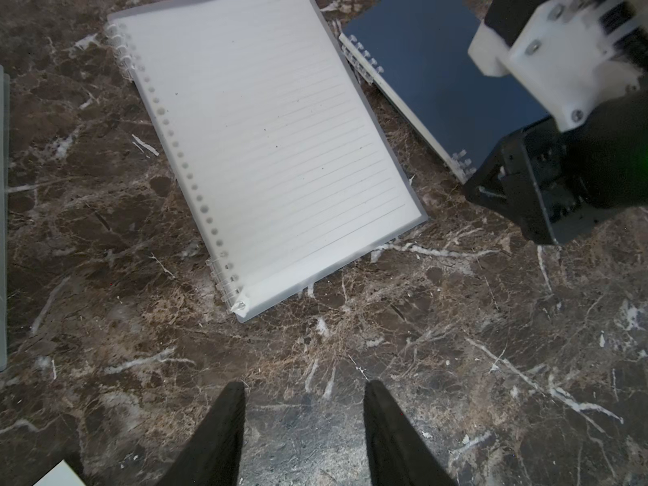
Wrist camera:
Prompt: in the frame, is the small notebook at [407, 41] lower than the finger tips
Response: no

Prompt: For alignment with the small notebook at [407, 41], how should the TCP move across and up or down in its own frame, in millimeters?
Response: 106 millimeters to the right, 133 millimeters up

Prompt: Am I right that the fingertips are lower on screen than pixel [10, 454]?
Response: no

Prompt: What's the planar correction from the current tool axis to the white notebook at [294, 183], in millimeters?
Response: 8 millimeters to the left, 23 millimeters up

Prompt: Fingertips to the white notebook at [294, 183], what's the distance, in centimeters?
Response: approx. 17.6 centimeters

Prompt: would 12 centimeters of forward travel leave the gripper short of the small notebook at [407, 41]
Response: yes

